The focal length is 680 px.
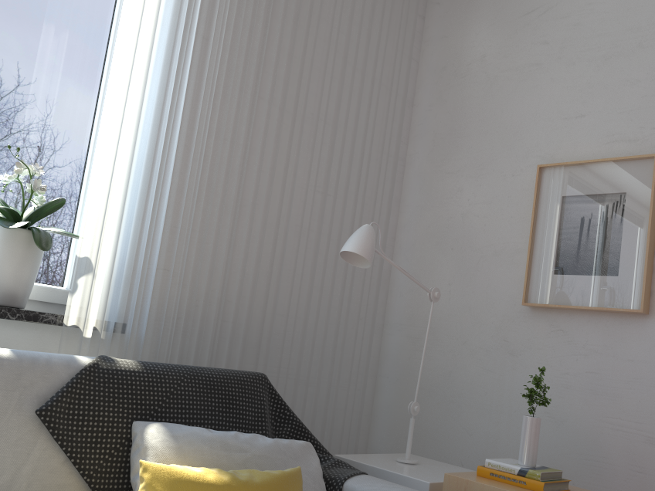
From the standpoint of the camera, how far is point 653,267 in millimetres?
2189

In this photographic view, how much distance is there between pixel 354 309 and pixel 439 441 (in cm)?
61

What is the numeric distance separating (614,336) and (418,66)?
1.52 metres

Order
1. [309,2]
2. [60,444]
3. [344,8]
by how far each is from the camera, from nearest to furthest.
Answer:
1. [60,444]
2. [309,2]
3. [344,8]

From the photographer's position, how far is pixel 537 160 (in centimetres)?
258

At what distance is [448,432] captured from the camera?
2.60 m

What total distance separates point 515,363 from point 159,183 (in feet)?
4.57

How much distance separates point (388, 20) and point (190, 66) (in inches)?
39.0

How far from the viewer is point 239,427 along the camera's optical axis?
192cm

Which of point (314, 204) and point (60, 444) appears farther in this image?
point (314, 204)

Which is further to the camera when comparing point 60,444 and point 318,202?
point 318,202

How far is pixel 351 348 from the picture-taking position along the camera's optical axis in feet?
8.83

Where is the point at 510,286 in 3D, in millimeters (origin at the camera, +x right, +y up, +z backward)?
(687, -152, -2550)

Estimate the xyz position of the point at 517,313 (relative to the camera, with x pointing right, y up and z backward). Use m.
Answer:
(0.70, -0.25, -2.50)

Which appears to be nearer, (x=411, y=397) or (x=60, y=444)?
(x=60, y=444)

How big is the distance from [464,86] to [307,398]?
4.77 feet

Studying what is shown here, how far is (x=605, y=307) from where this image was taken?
2222 mm

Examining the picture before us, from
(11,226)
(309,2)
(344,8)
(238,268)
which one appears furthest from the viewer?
(344,8)

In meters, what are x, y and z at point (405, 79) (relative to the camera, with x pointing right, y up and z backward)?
(0.33, 0.70, -2.92)

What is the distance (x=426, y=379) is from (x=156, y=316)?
3.81 ft

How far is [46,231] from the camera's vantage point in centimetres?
196

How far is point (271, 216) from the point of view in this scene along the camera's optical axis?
2.43m

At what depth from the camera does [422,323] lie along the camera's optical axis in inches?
110
